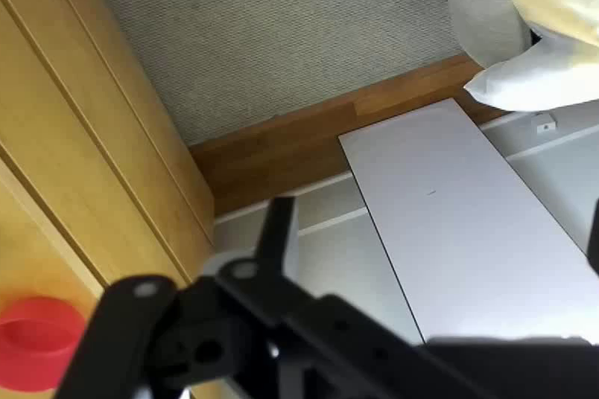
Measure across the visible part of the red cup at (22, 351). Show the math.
True size ≈ 11.8 cm
Endpoints: (6, 388), (46, 297)
Apparent size = √((46 − 6)² + (388 − 297)²) = 99 px
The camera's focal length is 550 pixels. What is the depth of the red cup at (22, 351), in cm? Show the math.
Distance from the camera = focal length × true size ÷ apparent size = 550 × 11.8 ÷ 99 = 65.6 cm
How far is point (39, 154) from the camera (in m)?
0.65
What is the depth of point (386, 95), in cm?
146.5
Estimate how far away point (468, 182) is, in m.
1.24
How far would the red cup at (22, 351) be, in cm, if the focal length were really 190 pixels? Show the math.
Distance from the camera = focal length × true size ÷ apparent size = 190 × 11.8 ÷ 99 = 22.6 cm
